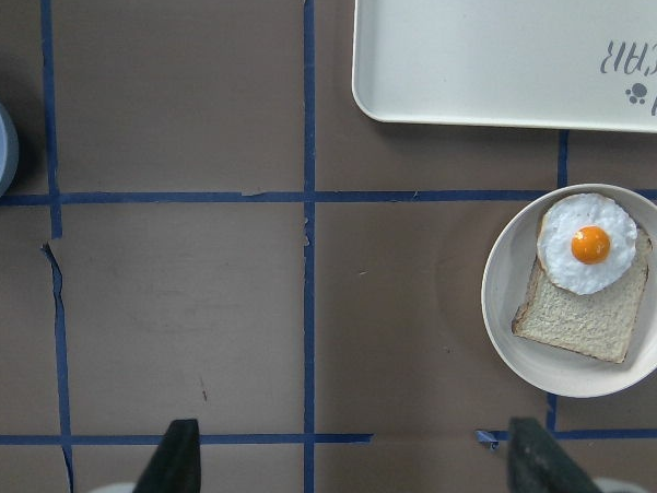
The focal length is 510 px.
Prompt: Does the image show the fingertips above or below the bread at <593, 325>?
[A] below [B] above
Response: [A] below

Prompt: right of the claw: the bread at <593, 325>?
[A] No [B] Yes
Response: [B] Yes

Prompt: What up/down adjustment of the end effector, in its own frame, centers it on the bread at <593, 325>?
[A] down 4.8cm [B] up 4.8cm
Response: [A] down 4.8cm

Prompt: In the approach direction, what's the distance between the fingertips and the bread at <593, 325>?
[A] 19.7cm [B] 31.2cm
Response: [B] 31.2cm

